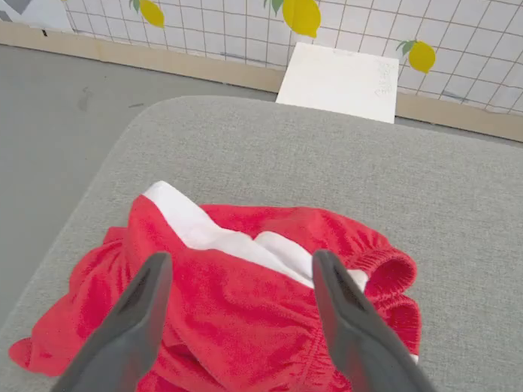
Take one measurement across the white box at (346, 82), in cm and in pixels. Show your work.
Physical span ~ 21.7 cm
Endpoints: (286, 71), (396, 91)
Span in the image = sqrt((396 - 286)**2 + (91 - 71)**2) = 112 px
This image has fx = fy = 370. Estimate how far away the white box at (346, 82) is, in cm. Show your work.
Distance = focal length * physical span / span in the image = 370 * 21.7 / 112 = 71.7 cm
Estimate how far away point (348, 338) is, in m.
0.09
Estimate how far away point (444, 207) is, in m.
0.30
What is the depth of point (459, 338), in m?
0.24
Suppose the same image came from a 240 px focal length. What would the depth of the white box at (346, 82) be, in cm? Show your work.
Distance = focal length * physical span / span in the image = 240 * 21.7 / 112 = 46.5 cm
